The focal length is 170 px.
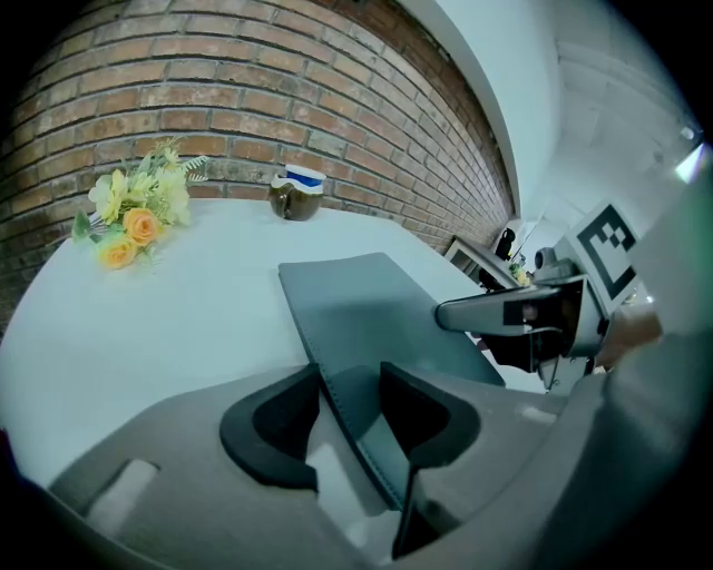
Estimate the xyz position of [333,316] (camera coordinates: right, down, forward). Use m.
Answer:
(-0.015, 0.028, 0.132)

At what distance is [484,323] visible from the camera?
0.114 meters

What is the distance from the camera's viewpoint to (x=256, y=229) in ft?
0.719

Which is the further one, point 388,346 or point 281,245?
point 281,245

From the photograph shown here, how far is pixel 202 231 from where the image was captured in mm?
173

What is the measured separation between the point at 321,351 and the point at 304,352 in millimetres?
14

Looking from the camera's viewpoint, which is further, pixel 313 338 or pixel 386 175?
pixel 386 175

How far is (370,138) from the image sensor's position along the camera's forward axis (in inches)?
17.14

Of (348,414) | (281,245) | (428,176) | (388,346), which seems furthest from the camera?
(428,176)

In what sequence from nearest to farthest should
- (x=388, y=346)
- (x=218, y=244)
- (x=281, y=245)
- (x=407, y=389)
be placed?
(x=407, y=389) < (x=388, y=346) < (x=218, y=244) < (x=281, y=245)

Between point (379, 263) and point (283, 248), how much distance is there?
0.124 meters

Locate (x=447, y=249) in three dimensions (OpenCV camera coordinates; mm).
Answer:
(802, -271, 1298)

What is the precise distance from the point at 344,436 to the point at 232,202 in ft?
1.275

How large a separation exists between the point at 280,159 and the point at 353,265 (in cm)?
39.9

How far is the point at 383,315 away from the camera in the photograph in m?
0.143

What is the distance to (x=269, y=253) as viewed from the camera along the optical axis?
188mm

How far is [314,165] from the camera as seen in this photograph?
0.420 m

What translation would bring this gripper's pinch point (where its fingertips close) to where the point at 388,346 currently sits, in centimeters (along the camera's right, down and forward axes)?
(2.0, -0.3, 1.5)

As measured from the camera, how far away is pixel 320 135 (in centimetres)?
36.7

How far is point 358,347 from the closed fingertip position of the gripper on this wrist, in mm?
12

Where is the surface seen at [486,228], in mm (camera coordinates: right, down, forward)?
(1498, -596, 1545)

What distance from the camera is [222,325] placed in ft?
0.339

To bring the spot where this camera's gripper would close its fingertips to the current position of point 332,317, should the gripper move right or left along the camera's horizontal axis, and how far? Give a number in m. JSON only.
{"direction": "left", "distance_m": 0.023}

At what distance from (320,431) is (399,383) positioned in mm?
52

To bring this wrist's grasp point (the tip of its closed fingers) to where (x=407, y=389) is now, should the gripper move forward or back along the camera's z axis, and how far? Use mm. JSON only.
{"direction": "back", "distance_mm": 39}

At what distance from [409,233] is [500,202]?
1.715 meters

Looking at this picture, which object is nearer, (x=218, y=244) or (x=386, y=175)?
(x=218, y=244)
